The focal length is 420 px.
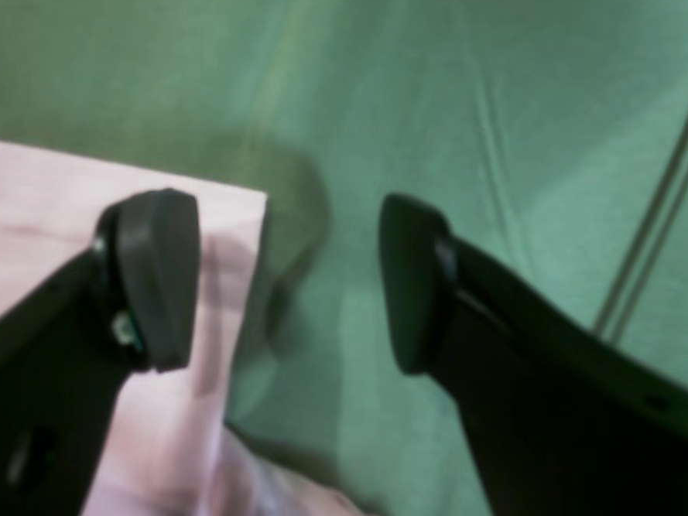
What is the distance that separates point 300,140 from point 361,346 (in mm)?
69

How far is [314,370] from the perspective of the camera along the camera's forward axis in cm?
13.9

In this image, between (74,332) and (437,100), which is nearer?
(74,332)

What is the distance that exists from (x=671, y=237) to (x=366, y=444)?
0.405 feet

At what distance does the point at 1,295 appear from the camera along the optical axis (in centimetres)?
11.8

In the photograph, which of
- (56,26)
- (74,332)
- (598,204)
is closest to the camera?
(74,332)

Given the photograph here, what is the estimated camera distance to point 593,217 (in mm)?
151

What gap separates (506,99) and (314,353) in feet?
0.34

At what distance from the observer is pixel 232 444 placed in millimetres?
135

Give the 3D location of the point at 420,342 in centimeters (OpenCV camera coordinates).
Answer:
(1.5, 1.7, 9.0)

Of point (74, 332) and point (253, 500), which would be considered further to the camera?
point (253, 500)

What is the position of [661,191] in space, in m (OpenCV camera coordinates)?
(0.104, -0.022, 0.155)

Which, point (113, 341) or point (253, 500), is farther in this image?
point (253, 500)

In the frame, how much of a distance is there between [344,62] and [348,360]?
9.5 cm

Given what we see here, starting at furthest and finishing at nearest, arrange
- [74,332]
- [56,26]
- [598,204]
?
[598,204], [56,26], [74,332]

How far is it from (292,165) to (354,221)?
0.087 feet

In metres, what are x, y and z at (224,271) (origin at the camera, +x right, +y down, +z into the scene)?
(-0.038, 0.004, 0.131)

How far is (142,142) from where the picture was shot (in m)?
0.12

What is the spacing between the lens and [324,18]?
0.13m

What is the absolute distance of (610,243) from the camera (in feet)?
0.50

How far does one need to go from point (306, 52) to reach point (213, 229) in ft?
0.20

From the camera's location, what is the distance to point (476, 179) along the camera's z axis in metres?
0.14

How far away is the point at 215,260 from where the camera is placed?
0.13 m
